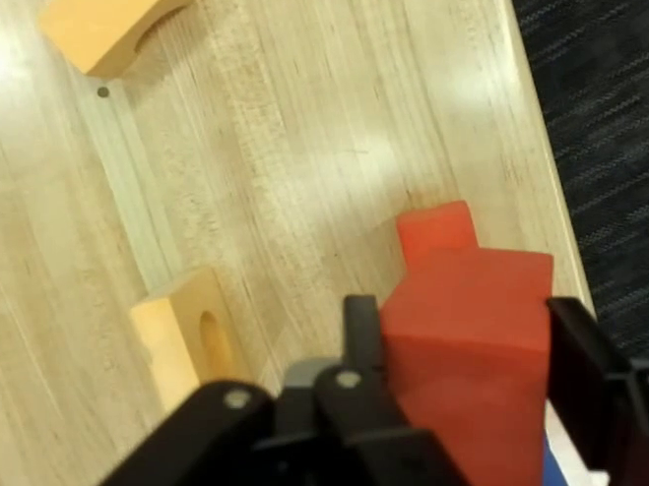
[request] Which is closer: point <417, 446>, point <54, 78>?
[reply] Point <417, 446>.
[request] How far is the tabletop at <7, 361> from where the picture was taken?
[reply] 43.7cm.
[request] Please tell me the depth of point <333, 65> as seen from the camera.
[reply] 38.4cm.
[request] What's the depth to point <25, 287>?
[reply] 42.8cm.
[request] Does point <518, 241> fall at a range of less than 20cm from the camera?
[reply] No.
